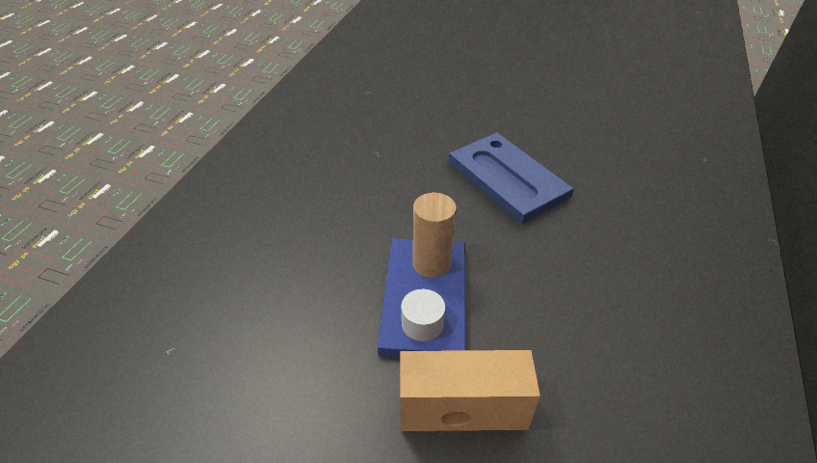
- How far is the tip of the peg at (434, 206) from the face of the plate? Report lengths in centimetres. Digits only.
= 5.8
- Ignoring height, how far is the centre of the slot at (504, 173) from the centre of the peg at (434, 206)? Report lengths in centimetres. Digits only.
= 12.5
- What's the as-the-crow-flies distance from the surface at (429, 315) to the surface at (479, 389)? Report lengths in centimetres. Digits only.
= 6.6
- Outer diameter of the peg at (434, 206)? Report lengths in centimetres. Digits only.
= 2.9
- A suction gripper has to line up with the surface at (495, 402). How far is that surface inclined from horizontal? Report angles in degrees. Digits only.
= 90
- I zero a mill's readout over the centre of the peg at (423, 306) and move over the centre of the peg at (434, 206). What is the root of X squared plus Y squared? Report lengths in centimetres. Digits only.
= 5.5
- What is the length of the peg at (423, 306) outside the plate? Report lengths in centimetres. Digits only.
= 1.9
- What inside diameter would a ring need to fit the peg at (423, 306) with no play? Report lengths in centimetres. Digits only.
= 2.9
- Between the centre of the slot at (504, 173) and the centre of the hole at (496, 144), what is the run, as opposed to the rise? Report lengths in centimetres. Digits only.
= 4.4
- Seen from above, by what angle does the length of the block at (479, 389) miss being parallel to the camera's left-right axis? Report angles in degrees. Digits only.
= 1
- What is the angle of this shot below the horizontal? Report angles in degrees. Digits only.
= 45
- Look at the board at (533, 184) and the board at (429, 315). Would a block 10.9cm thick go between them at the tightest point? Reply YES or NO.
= NO
